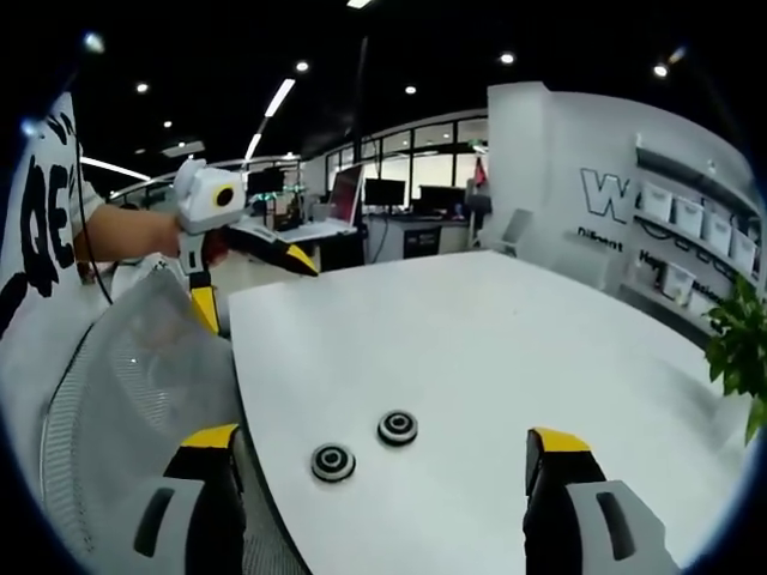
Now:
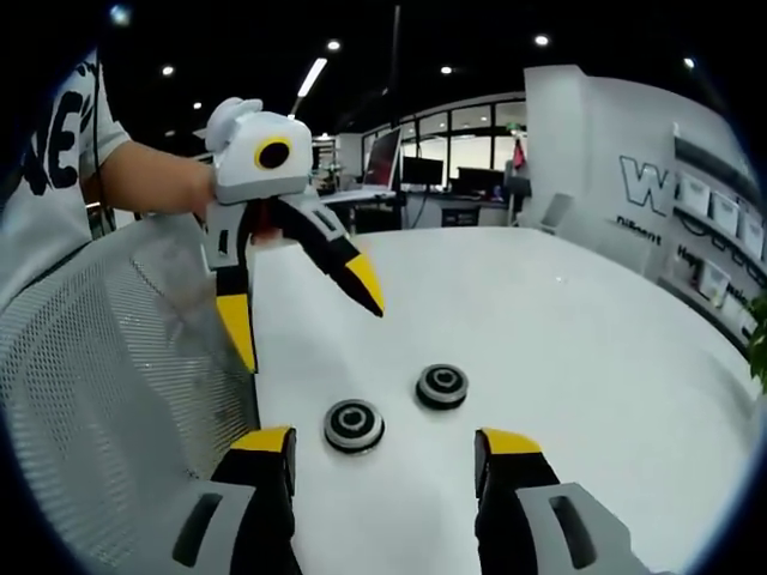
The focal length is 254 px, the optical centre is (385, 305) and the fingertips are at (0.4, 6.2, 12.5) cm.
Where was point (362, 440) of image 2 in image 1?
[340, 473]
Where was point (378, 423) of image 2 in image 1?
[350, 460]
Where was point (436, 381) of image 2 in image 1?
[392, 425]
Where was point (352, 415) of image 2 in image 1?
[331, 455]
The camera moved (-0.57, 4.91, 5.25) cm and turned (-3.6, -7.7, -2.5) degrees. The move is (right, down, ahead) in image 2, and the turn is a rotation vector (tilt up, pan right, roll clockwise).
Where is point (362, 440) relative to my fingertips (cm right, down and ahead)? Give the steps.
Match in image 1: (340, 473)
Lens distortion: too large to triangulate
Estimated depth ≈ 15.1 cm
Right of the camera ≈ -1.5 cm
Down from the camera ≈ 9.0 cm
From the fingertips = (right, down, depth) - fingertips = (-1.5, 9.0, 15.1) - (0.4, 6.2, 12.5) = (-1.9, 2.8, 2.6) cm
Between the fingers? no
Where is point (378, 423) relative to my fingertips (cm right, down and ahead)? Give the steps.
Match in image 1: (350, 460)
Lens distortion: too large to triangulate
Estimated depth ≈ 16.4 cm
Right of the camera ≈ -0.5 cm
Down from the camera ≈ 8.3 cm
From the fingertips = (right, down, depth) - fingertips = (-0.5, 8.3, 16.4) - (0.4, 6.2, 12.5) = (-0.9, 2.1, 3.9) cm
Between the fingers? no
